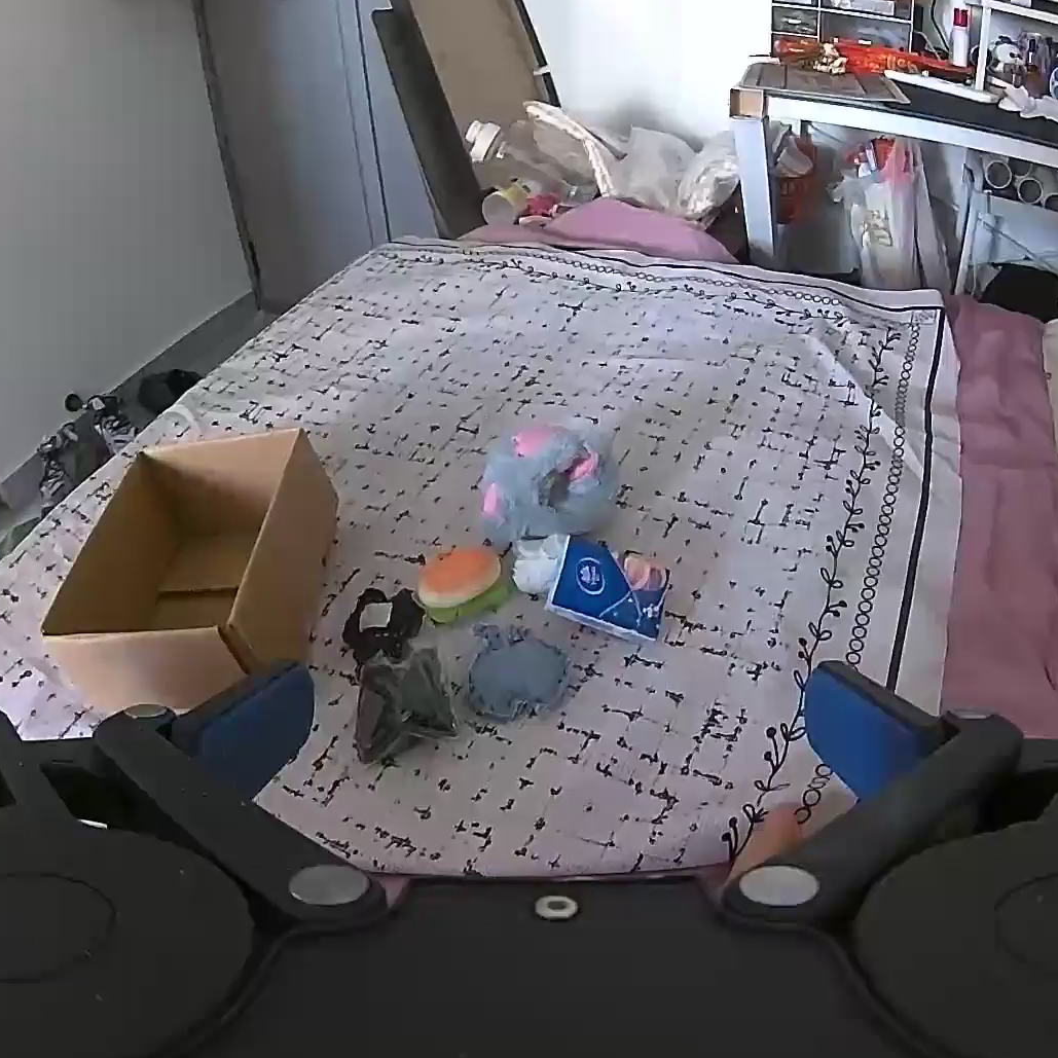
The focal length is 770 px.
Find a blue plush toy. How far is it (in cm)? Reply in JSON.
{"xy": [553, 481], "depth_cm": 50.2}
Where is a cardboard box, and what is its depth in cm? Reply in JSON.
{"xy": [193, 583], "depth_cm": 54.2}
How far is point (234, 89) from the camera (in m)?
1.60
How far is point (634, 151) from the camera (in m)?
1.12
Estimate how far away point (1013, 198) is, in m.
0.94
